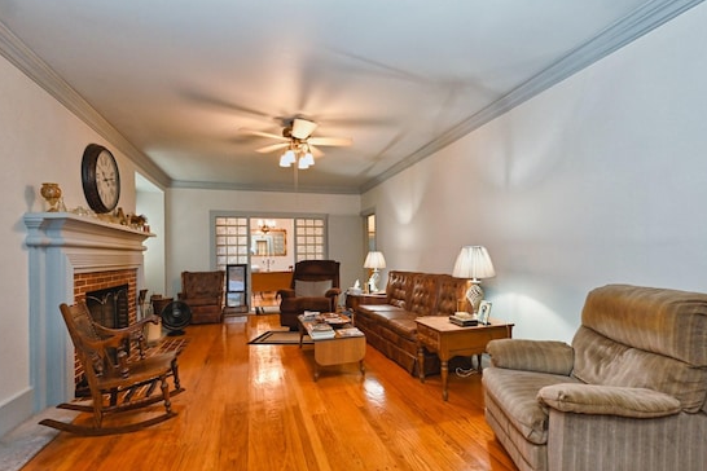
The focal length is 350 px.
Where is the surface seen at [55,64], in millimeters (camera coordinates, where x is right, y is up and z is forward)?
(-2285, 1310, 2859)

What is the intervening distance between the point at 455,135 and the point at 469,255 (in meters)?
1.68

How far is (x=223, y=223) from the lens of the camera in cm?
749

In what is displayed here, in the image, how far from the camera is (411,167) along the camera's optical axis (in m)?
5.42

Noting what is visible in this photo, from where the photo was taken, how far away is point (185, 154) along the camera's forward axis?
5.32 m

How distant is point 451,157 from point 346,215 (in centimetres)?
394

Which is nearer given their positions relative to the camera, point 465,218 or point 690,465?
point 690,465

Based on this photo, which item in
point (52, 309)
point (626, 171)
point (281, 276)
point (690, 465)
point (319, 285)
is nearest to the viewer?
point (690, 465)

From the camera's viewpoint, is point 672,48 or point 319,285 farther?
point 319,285

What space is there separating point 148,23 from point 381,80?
1701 mm

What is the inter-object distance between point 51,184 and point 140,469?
221cm

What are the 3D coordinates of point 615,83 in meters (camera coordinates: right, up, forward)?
(1.77, 1.02, 2.36)

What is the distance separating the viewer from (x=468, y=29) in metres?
2.36

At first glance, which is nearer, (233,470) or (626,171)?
(233,470)

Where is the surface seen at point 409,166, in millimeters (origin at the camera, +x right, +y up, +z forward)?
(879, 1060, 5456)

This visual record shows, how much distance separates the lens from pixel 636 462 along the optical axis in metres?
1.47

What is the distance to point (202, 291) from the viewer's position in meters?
6.58

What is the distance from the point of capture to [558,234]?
276 centimetres

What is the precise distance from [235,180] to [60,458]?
5.60 m

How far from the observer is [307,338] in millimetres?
4898

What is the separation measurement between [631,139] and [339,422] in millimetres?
2723

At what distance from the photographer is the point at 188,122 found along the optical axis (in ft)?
13.2

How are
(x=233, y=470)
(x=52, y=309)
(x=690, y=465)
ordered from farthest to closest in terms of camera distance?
1. (x=52, y=309)
2. (x=233, y=470)
3. (x=690, y=465)
